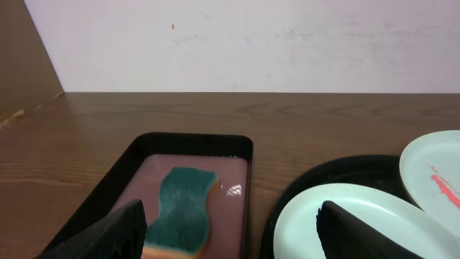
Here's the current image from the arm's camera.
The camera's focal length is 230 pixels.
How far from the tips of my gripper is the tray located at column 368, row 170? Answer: 314 mm
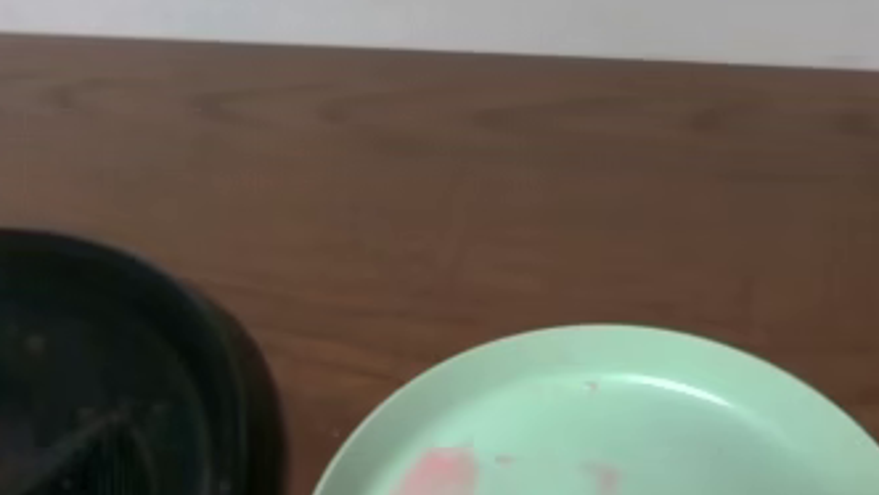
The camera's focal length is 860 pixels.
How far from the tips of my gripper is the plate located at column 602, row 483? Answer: 205 mm
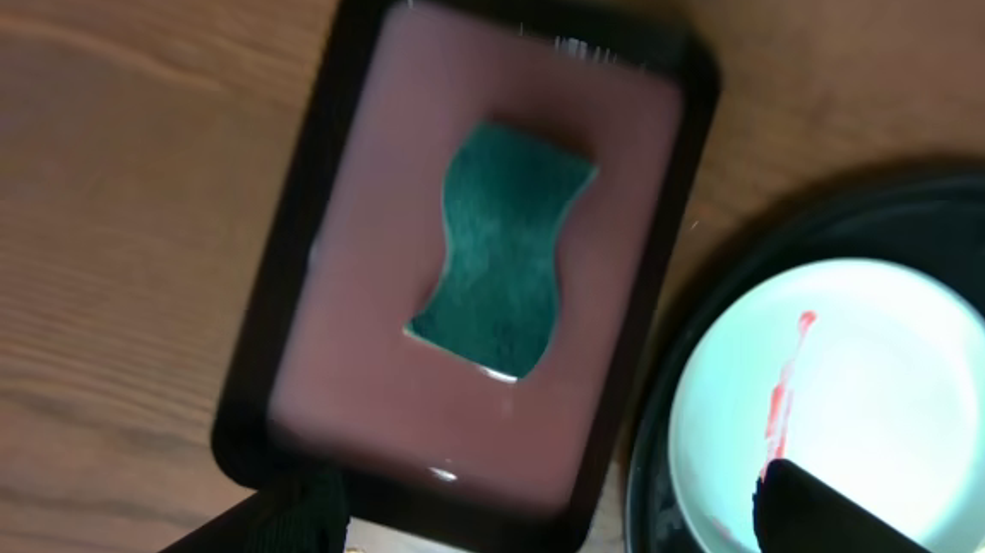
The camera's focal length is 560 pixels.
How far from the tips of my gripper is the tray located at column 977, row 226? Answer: 321 mm
